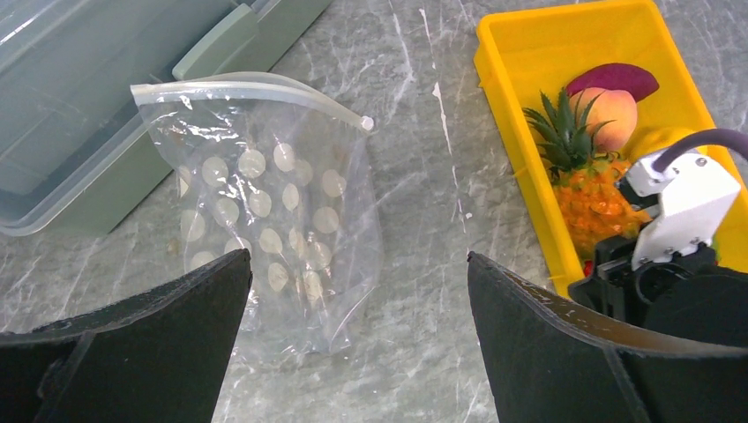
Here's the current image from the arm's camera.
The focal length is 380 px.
**Nudging the pineapple @ column 585, row 169 sideways with fingers on its left side in the camera's view: toward the gripper or away from the gripper? Answer in JSON.**
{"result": "away from the gripper"}

**If a hand at the photo's centre retreats from the pineapple @ column 585, row 169, does it go right or left? Answer in JSON.**
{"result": "left"}

